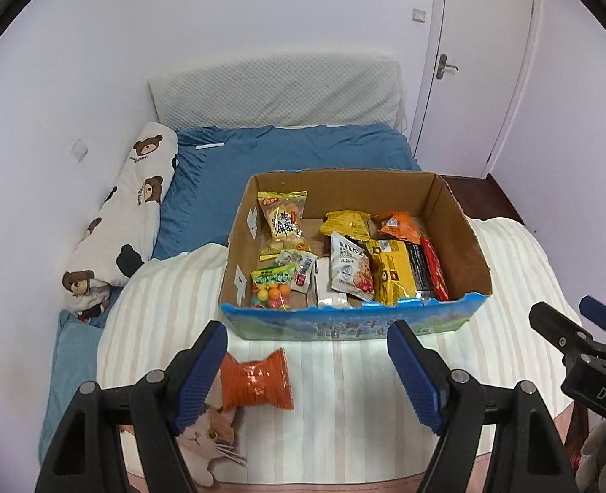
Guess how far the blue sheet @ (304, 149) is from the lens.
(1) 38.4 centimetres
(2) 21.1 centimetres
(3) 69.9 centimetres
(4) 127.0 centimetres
4
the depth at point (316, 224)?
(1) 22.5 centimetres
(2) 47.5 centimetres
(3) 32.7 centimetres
2
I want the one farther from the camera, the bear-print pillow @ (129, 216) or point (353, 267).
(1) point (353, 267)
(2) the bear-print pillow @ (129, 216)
2
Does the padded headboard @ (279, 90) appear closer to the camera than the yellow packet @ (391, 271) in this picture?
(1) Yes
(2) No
2
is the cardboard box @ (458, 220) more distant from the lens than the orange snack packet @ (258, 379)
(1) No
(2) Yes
2
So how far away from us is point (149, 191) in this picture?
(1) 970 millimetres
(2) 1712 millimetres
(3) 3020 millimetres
1
